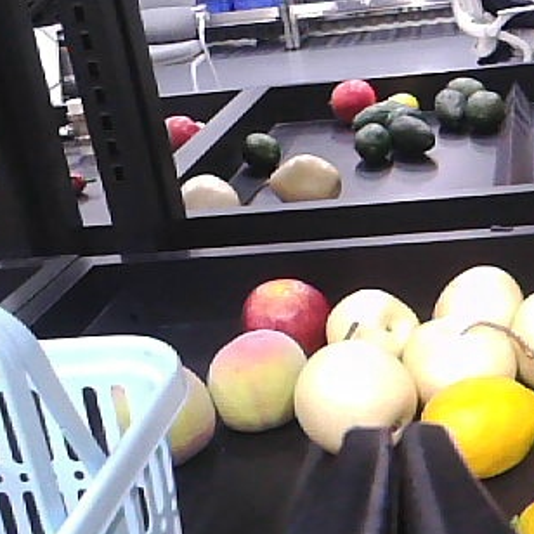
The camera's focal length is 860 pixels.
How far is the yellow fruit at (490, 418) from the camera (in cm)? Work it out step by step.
Actual size ≈ 6.5 cm
Edge pixels: (456, 382), (525, 455)
Size in the image = sqrt((525 - 456)^2 + (455 - 382)^2) = 100 px
Depth = focal length * actual size / size in the image = 860 * 6.5 / 100 = 55.9 cm
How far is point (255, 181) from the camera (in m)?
1.279
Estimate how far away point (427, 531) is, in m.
0.089
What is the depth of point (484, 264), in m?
0.794
